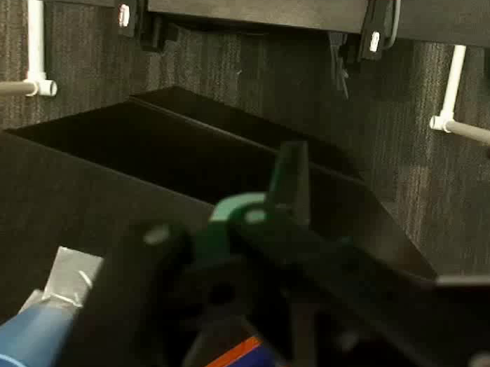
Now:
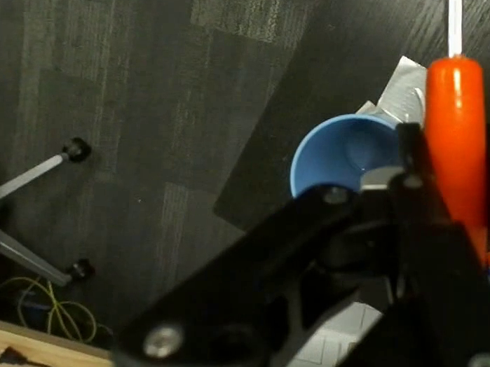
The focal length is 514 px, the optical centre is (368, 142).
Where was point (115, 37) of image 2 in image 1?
out of view
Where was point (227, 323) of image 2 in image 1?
on the gripper
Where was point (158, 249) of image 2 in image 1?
out of view
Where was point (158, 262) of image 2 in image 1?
out of view
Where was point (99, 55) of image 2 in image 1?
out of view
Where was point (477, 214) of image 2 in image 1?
out of view
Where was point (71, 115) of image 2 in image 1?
out of view
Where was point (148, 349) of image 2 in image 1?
on the gripper
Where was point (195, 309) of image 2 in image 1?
on the gripper
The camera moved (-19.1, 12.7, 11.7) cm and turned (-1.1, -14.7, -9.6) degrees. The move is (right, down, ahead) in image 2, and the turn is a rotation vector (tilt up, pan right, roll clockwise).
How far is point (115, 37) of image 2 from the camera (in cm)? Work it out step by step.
Same point in image 1: out of view, so can't triangulate
Depth ~ 129.1 cm
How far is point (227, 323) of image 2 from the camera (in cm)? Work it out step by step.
Same point in image 1: it moves with the camera, so can't triangulate
Depth ~ 8.2 cm
